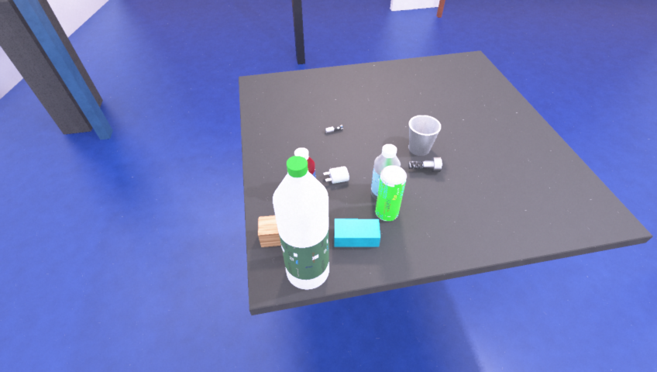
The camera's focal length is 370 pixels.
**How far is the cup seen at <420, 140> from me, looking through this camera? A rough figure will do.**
roughly 93 cm

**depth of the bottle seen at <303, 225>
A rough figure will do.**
roughly 56 cm

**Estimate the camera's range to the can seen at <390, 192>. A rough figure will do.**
roughly 76 cm

